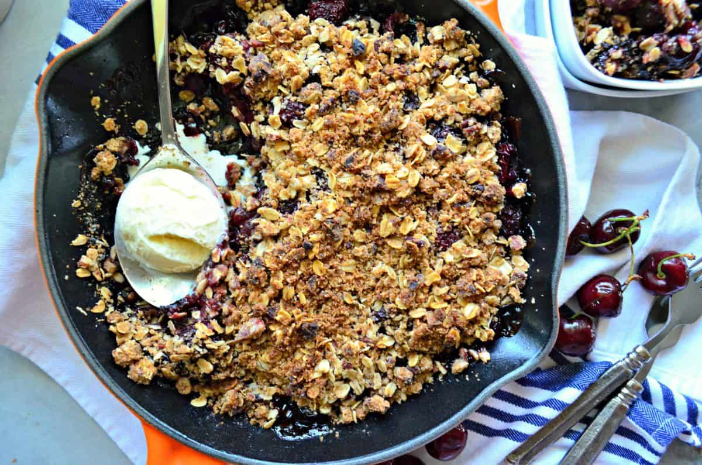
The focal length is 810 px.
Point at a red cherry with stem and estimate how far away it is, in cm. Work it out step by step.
Pixel: (615, 230)
Edges: (585, 245), (648, 213)
Apparent size = √((648 − 585)² + (245 − 213)²) = 71 px
True size ≈ 3.9 cm
Distance = focal length × true size ÷ apparent size = 810 × 3.9 ÷ 71 = 44.5 cm
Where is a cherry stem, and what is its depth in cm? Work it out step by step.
Pixel: (618, 238)
Edges: (586, 247), (639, 227)
Apparent size = √((639 − 586)² + (247 − 227)²) = 57 px
True size ≈ 3.0 cm
Distance = focal length × true size ÷ apparent size = 810 × 3.0 ÷ 57 = 42.6 cm
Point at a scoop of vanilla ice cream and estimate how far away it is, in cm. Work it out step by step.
Pixel: (169, 220)
Edges: (125, 190), (213, 248)
Apparent size = √((213 − 125)² + (248 − 190)²) = 105 px
True size ≈ 5.2 cm
Distance = focal length × true size ÷ apparent size = 810 × 5.2 ÷ 105 = 40.1 cm
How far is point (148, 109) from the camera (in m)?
0.42
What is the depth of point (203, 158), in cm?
42.7
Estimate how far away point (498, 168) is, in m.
0.41
